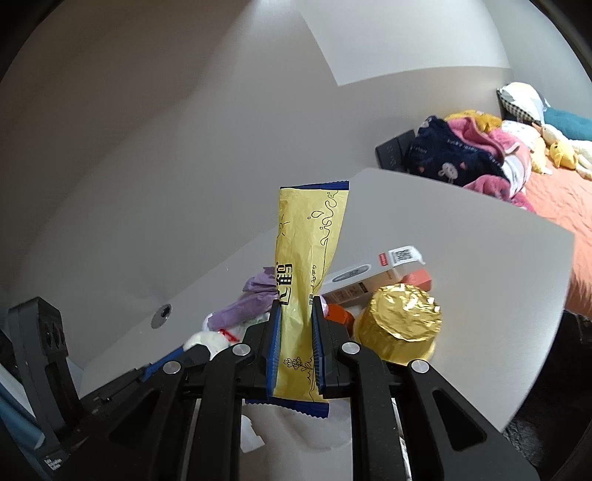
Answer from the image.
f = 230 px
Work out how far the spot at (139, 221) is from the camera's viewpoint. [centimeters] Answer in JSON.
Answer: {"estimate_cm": 35}
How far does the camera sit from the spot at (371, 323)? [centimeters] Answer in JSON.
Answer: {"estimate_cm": 17}
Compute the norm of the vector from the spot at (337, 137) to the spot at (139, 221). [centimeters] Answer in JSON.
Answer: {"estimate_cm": 45}
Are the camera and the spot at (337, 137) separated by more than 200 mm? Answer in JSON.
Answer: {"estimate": true}
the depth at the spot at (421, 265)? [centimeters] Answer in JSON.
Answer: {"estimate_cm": 21}
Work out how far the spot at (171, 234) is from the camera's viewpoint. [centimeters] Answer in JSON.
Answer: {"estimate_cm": 39}
